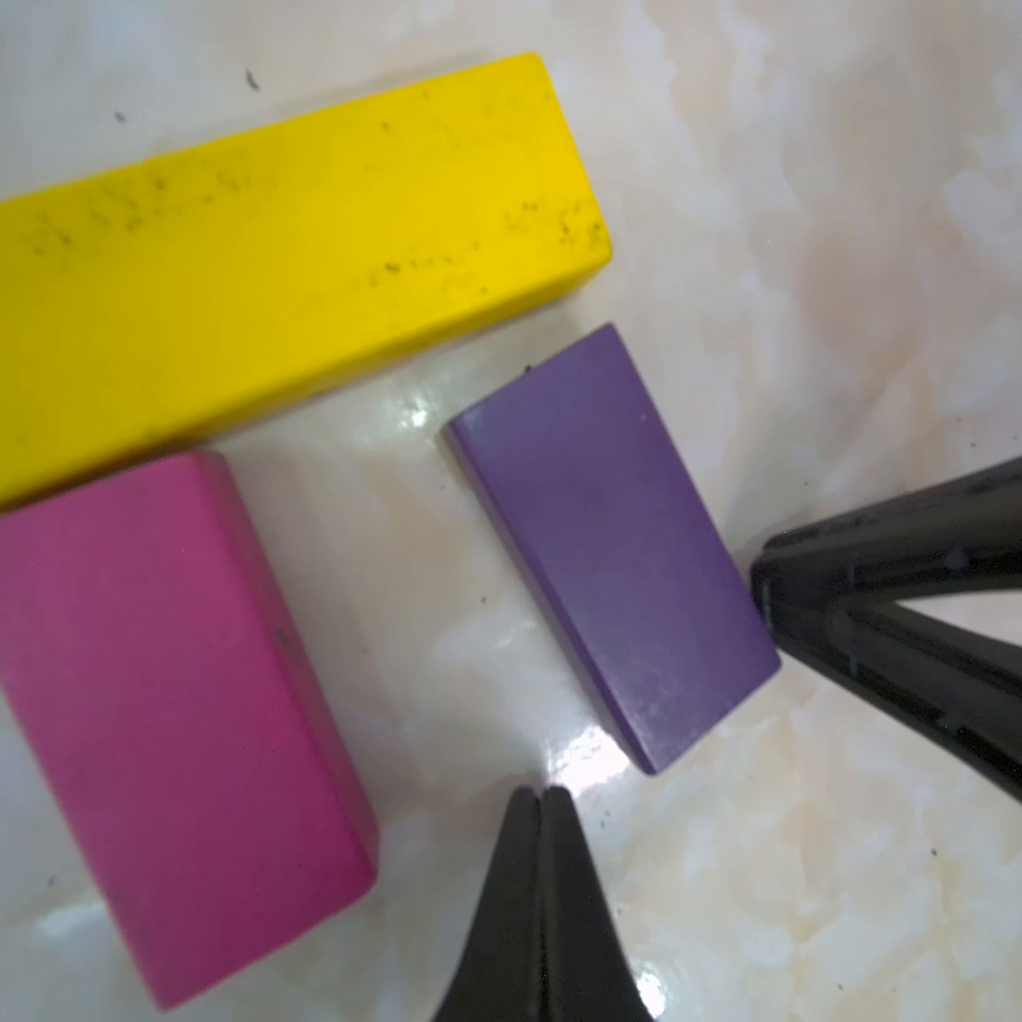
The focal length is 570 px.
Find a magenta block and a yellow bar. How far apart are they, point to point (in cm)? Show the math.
Magenta block: pixel (117, 587), depth ≈ 6.8 cm
Yellow bar: pixel (66, 328), depth ≈ 6.5 cm
Offset in the image plane ≈ 2.8 cm
Depth offset = 6.8 − 6.5 = 0.3 cm
Straight-line distance = √(offset in the image plane² + depth offset²) = √(2.8² + 0.3²) = 2.8 cm
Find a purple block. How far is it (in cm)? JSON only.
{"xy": [593, 513], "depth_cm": 8.0}
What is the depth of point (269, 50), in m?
0.09
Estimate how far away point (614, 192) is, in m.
0.10
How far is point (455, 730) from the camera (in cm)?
9.4
